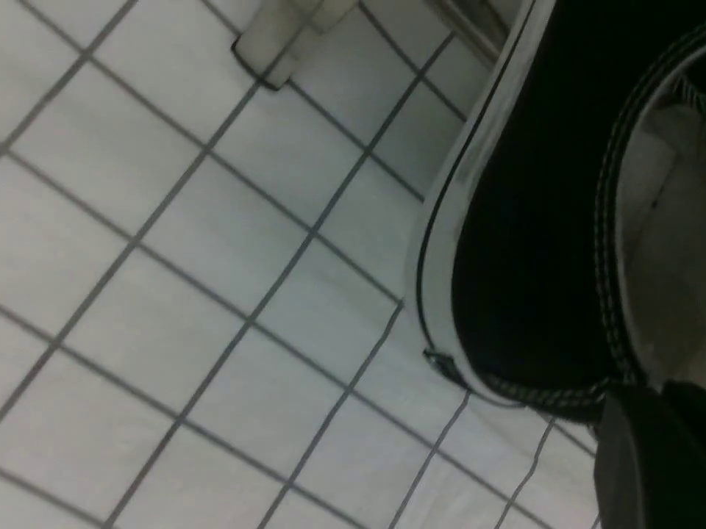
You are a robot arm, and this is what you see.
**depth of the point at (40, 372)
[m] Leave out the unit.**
0.223

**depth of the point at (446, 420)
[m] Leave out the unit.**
0.282

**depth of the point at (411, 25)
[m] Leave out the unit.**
0.276

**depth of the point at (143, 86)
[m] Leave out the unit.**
0.236

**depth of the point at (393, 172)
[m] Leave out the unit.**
0.273

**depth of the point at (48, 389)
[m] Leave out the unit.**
0.224

